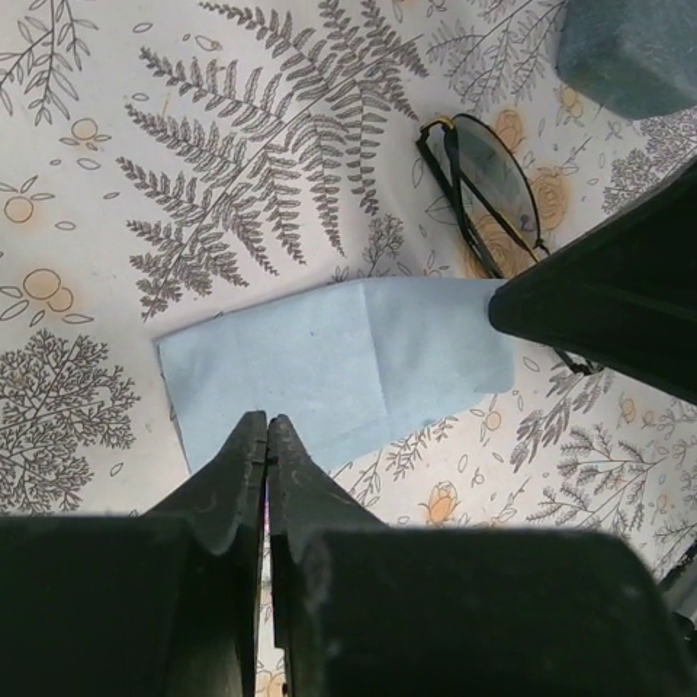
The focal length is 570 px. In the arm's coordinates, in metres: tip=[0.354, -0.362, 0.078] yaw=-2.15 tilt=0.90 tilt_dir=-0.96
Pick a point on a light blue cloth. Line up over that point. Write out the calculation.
Light blue cloth: pixel (372, 359)
Going straight down, the gripper lands at: (193, 397)
Error right in the picture ≈ 0.077 m
Error up in the picture ≈ 0.013 m
Picture right, in the arm's axes = (cos(yaw), sin(yaw)) = (cos(-2.15), sin(-2.15)) = (-0.547, -0.837)
Picture up, in the arm's axes = (-sin(yaw), cos(yaw)) = (0.837, -0.547)
Move = error right * picture right + error up * picture up = 0.077 * (-0.547, -0.837) + 0.013 * (0.837, -0.547) = (-0.031, -0.072) m
Target = tip + move = (0.354, -0.362) + (-0.031, -0.072) = (0.323, -0.434) m
Length of the move = sqrt((-0.031)^2 + (-0.072)^2) = 0.078 m
Lined up before the move (within 0.02 m)? 0.078 >= 0.02, so no
